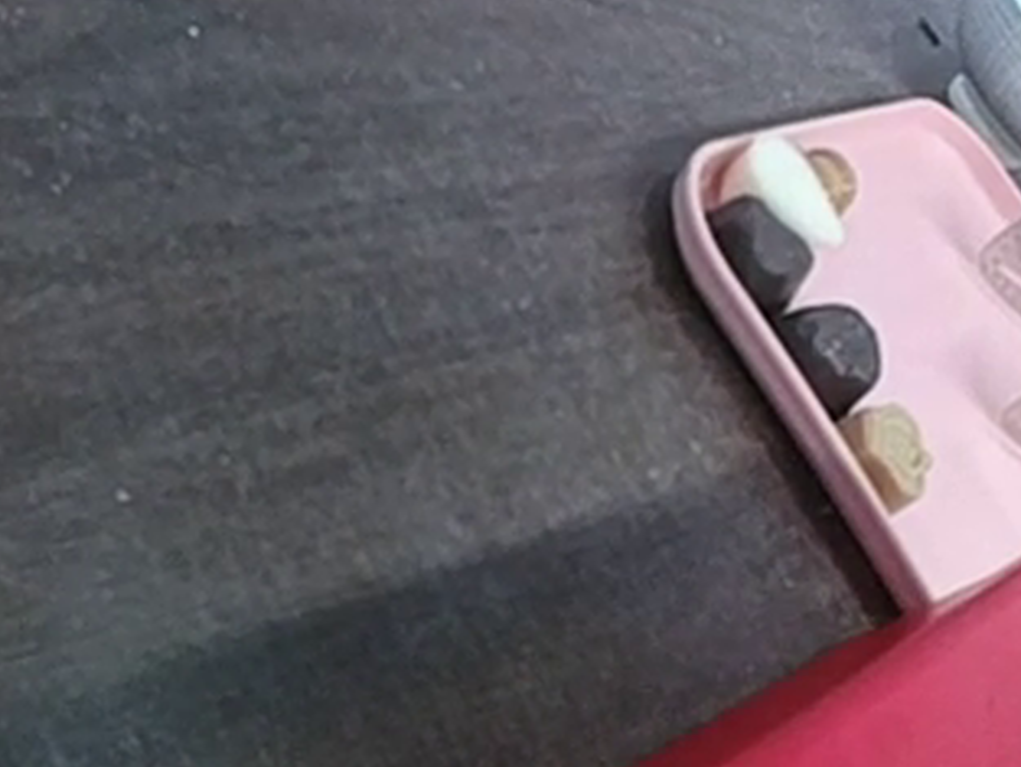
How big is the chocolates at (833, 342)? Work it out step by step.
True size ≈ 2.5 cm
Opposite edges: (811, 307), (866, 396)
Apparent size = √((866 − 811)² + (396 − 307)²) = 105 px
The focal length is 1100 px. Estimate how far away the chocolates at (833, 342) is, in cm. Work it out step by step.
Depth = focal length × true size ÷ apparent size = 1100 × 2.5 ÷ 105 = 26.2 cm
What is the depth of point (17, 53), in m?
0.188
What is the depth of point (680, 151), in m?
0.284
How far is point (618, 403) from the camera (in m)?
0.227
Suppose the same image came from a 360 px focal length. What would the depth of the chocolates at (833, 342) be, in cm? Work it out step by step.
Depth = focal length × true size ÷ apparent size = 360 × 2.5 ÷ 105 = 8.6 cm
